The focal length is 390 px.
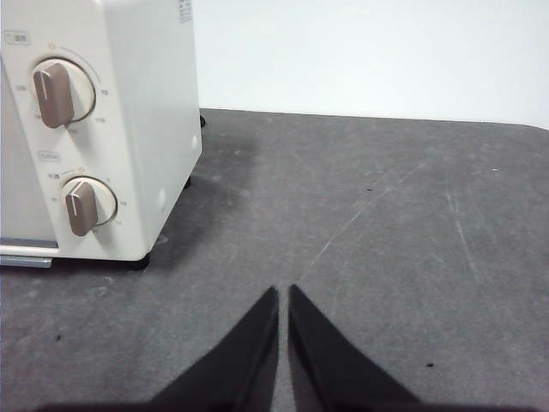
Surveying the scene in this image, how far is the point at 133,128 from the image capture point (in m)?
0.249

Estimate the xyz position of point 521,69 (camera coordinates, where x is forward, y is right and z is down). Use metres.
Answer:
(0.661, 0.408, -0.230)

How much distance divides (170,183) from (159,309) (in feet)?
0.356

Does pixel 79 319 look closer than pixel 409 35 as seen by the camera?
Yes

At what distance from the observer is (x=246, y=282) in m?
0.317

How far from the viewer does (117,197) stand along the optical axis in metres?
0.264

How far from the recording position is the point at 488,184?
1.628 feet

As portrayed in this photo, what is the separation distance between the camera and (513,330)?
0.289m

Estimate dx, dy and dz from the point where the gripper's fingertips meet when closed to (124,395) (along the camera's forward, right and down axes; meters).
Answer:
(0.106, -0.093, 0.083)

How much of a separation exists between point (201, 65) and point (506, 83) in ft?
1.746

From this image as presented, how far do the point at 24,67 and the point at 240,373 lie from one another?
0.228 metres

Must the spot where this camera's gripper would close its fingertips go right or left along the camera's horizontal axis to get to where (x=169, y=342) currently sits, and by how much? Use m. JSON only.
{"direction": "left", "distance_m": 0.077}

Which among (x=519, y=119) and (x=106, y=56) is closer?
(x=106, y=56)

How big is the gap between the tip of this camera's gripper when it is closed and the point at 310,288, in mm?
196

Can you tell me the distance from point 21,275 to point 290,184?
0.281 metres

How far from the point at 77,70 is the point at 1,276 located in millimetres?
193

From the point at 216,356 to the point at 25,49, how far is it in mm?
219

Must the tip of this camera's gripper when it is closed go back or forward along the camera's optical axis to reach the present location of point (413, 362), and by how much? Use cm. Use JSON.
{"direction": "forward", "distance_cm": 13.6}

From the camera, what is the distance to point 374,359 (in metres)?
0.260

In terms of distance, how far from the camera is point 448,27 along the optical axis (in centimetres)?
63.3

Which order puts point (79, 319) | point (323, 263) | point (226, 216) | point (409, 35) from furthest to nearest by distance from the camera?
point (409, 35) → point (226, 216) → point (323, 263) → point (79, 319)

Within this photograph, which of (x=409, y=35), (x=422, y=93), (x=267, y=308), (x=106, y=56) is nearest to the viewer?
(x=267, y=308)

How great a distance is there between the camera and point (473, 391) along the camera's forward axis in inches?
9.55

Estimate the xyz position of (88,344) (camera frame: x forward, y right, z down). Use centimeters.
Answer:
(25.8, -12.8, 9.3)

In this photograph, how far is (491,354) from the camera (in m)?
0.269

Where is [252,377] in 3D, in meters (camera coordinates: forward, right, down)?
(0.074, -0.005, 0.033)

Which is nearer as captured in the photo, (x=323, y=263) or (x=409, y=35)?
(x=323, y=263)
